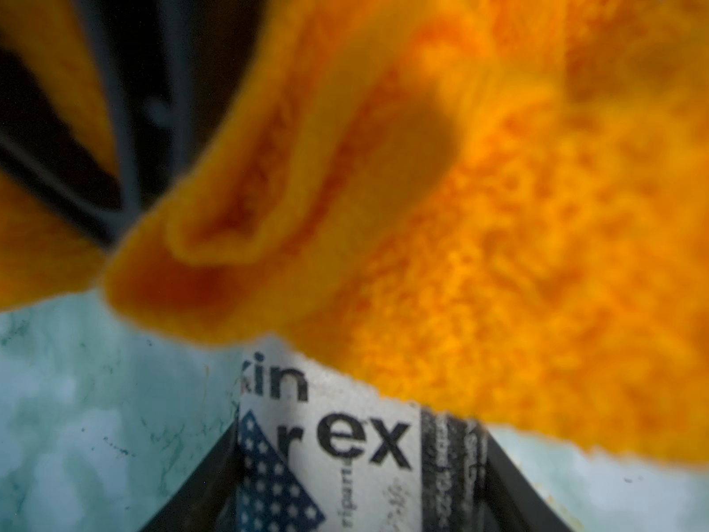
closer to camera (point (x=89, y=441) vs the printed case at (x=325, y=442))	the printed case at (x=325, y=442)
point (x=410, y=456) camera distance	2.9 inches
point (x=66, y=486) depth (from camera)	5.2 inches
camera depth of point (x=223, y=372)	4.8 inches
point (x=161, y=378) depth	4.9 inches
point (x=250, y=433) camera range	3.0 inches
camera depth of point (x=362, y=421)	2.8 inches
